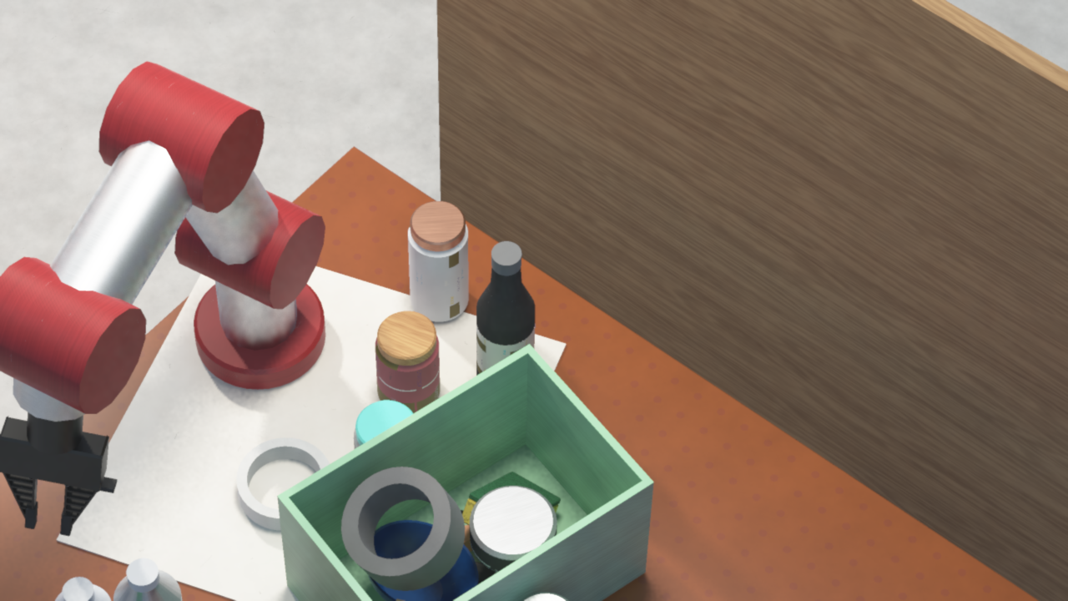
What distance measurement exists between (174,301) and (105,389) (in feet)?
4.59

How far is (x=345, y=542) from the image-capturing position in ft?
8.93

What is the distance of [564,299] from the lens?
3.06 meters

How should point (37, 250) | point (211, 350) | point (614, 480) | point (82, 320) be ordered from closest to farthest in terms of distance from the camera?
point (82, 320) < point (614, 480) < point (211, 350) < point (37, 250)

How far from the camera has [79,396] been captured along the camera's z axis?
8.210ft

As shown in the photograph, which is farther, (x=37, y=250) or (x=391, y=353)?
(x=37, y=250)

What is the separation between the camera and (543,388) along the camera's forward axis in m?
2.83

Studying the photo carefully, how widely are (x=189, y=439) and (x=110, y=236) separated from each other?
45.0 centimetres

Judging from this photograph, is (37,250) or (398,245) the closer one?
(398,245)

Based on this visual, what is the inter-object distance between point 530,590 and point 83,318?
0.52 metres

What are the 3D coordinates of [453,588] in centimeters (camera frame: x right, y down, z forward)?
(-8.0, 28.5, 280.9)

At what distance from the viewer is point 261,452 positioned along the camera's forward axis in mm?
2912

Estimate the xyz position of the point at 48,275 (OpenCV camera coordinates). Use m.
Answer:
(-0.433, -0.023, 2.534)

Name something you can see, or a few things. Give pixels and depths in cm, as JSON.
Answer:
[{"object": "can", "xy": [510, 525], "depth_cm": 275.4}, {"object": "jar", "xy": [438, 260], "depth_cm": 294.6}]

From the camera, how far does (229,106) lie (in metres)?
2.60

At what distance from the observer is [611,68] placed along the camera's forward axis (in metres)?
3.04

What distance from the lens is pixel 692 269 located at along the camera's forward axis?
3.19 metres

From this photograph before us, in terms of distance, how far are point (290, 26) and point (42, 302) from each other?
69.97 inches
